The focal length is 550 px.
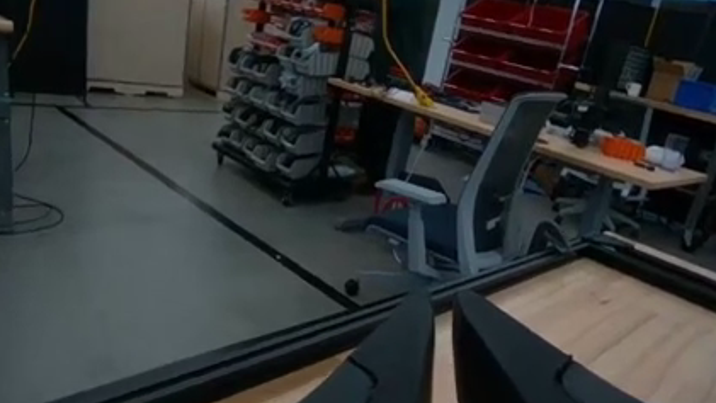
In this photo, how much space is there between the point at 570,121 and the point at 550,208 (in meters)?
1.478

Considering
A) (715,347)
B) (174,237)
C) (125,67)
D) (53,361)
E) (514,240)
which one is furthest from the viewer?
(125,67)

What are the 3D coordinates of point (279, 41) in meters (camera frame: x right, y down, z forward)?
(-0.444, -0.919, 3.256)

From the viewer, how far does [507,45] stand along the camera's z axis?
4.313 metres

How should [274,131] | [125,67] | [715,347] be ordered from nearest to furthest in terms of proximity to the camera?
[715,347], [274,131], [125,67]

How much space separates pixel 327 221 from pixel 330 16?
108.4 centimetres

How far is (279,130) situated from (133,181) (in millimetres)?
827

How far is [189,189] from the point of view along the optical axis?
308.2cm

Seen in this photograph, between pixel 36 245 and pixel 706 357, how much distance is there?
2335 mm

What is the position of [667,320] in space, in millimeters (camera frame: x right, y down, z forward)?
(352, 135, 592)

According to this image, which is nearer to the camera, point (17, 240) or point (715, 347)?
point (715, 347)

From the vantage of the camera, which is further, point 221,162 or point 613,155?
point 221,162

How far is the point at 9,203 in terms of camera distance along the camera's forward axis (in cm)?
239.1

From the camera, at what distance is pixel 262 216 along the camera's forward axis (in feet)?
9.412

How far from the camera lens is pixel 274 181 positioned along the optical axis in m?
3.189

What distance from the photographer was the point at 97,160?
329.0 cm

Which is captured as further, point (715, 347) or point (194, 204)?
point (194, 204)

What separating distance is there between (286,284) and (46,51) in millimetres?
3083

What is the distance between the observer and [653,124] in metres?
3.602

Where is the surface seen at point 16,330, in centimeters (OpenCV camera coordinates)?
(-102.4, 39.1, 170.7)

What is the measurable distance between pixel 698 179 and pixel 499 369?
240.1cm

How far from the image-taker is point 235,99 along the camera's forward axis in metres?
3.450

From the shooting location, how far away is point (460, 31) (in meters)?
4.547
